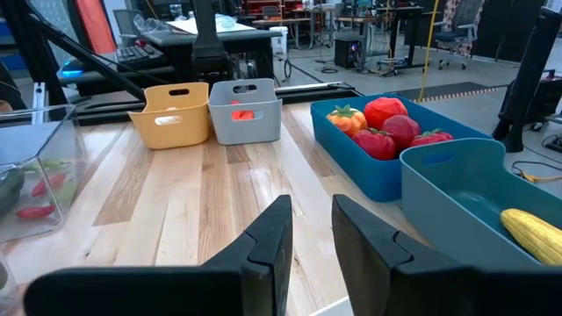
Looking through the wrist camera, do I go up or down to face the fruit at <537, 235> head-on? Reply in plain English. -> Down in the wrist-cam view.
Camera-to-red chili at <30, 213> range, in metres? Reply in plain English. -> That's 0.336 m.
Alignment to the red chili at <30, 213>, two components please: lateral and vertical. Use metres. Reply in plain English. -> It needs 0.316 m left and 0.121 m down.
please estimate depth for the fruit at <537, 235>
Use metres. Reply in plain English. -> Roughly 0.271 m.
